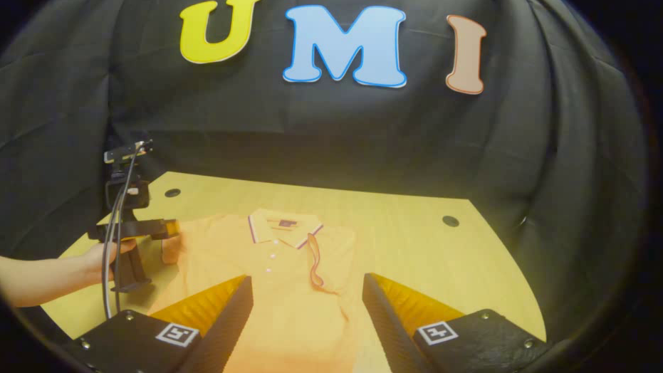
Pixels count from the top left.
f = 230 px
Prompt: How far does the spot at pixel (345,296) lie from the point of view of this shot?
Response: Estimated at 354 mm.

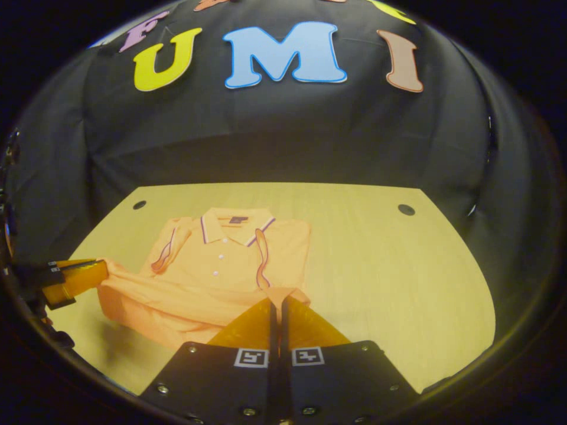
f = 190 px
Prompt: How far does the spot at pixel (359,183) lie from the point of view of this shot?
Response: Estimated at 590 mm.

